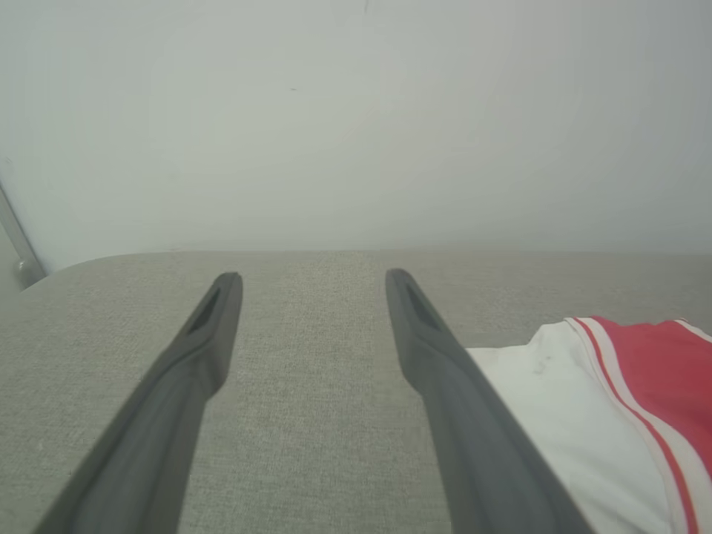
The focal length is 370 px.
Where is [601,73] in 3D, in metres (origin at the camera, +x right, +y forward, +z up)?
(0.321, 0.475, 0.254)

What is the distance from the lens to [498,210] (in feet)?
1.887

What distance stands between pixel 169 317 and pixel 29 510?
159 millimetres

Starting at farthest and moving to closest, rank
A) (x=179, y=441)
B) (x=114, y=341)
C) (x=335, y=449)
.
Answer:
(x=114, y=341), (x=335, y=449), (x=179, y=441)

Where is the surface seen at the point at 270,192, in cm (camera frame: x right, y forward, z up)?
(-13.9, 57.4, 12.1)

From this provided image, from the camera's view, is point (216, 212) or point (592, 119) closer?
point (592, 119)

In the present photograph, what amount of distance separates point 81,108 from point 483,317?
0.638 meters

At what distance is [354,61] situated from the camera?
18.71 inches

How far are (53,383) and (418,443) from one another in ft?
0.833

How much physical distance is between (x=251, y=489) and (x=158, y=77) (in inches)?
21.54

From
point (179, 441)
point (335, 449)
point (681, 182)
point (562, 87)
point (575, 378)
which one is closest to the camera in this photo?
point (179, 441)

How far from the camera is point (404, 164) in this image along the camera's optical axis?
543mm

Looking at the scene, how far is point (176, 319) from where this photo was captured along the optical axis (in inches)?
11.93

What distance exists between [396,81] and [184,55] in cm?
29.7

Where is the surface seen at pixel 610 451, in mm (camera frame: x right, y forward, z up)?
(133, 196, -96)

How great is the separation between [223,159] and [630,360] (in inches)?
21.38

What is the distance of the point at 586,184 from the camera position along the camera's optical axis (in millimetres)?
551

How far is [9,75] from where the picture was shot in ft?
1.606

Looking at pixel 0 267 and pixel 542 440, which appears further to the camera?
pixel 0 267

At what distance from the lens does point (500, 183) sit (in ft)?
1.818

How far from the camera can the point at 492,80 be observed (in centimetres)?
48.3

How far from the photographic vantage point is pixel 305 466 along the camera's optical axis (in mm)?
193

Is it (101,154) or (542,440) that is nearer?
(542,440)
